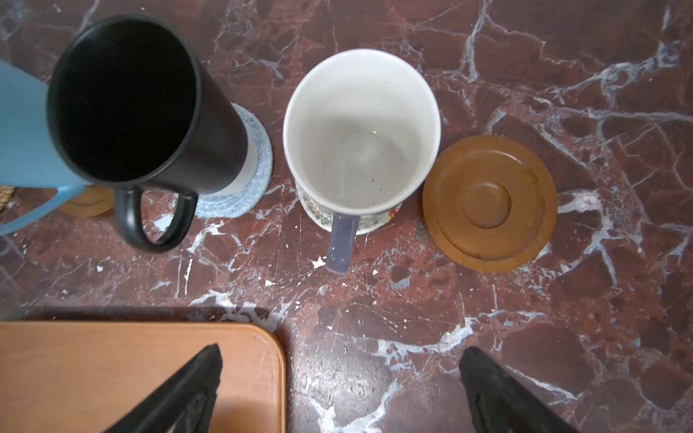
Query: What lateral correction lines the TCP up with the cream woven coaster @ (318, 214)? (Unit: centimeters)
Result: 1.5 centimeters left.
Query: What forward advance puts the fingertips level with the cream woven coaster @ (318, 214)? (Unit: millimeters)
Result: Roughly 136 millimeters.
